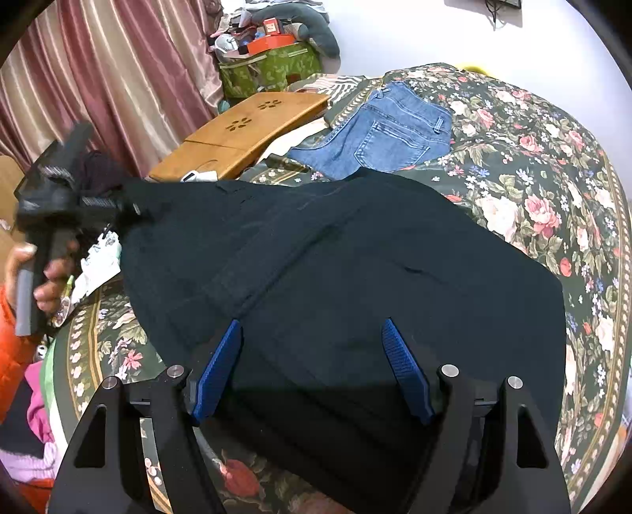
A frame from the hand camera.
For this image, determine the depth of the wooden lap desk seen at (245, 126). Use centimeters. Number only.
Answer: 58.6
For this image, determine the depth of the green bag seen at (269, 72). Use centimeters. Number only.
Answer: 108.8
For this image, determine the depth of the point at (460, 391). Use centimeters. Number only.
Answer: 5.9
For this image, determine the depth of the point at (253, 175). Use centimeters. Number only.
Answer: 37.5
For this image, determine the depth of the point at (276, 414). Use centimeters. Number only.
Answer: 9.3
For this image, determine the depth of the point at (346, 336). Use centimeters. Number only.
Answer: 11.8
